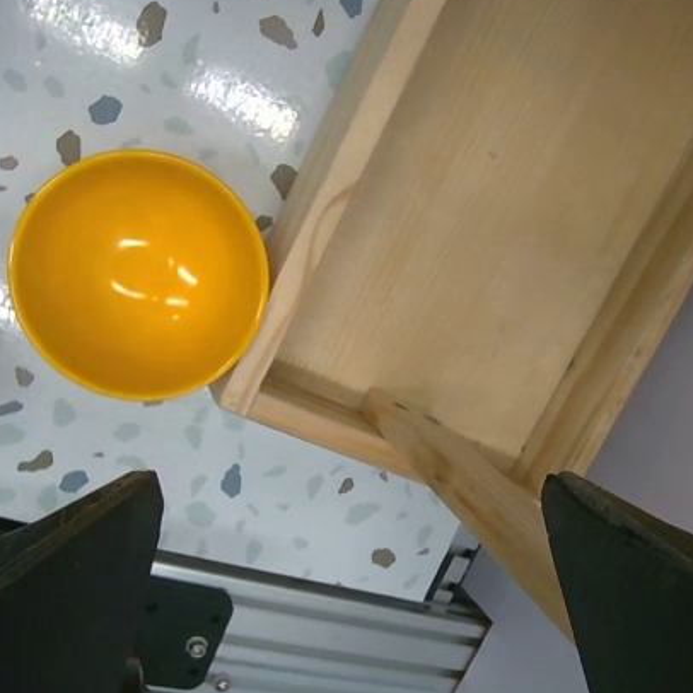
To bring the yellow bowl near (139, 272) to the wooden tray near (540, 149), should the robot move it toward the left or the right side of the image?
right
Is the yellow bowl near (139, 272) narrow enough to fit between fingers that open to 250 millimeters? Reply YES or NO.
YES
